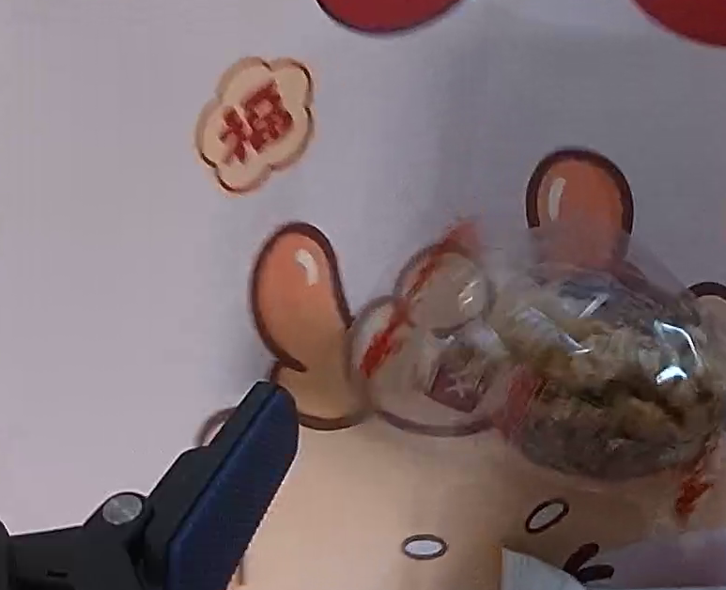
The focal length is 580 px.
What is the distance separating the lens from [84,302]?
0.158m

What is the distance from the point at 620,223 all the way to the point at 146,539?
122 millimetres

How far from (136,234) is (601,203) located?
12.6cm

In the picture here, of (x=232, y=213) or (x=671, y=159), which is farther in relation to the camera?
(x=232, y=213)

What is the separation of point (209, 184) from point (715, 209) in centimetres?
13.3

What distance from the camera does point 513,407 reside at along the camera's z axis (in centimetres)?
11.4

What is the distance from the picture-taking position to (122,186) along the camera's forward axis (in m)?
0.158

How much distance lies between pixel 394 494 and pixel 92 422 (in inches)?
3.54

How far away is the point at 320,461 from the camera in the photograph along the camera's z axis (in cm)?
14.0

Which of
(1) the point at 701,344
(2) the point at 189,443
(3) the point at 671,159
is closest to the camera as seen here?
(1) the point at 701,344

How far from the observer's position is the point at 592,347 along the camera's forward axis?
0.339 ft

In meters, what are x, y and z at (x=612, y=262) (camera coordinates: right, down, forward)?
(0.057, -0.007, 0.123)

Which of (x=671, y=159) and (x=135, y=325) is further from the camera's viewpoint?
(x=135, y=325)

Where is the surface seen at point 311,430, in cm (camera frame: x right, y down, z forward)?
(-1.4, 3.3, 14.1)

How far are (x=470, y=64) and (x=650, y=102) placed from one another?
4.9cm

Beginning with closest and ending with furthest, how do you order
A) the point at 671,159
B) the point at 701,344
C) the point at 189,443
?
the point at 701,344
the point at 671,159
the point at 189,443

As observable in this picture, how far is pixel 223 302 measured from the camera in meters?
0.148

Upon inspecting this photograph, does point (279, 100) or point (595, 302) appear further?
point (279, 100)

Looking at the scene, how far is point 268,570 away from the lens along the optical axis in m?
0.141

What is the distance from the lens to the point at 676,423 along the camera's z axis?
10.0cm

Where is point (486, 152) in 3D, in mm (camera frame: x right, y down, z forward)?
(30, -35, 137)

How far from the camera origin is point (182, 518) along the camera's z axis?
0.081 meters

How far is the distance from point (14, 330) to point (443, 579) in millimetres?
147
